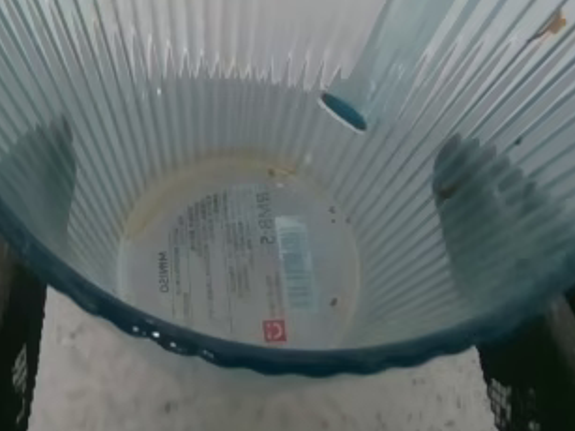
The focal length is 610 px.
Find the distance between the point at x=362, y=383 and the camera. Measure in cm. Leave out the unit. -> 33.2
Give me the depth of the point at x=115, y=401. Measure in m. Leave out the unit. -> 0.296
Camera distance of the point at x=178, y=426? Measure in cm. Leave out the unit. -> 29.9
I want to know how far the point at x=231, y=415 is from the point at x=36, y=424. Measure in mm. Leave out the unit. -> 95
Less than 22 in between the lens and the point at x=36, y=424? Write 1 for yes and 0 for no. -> 1
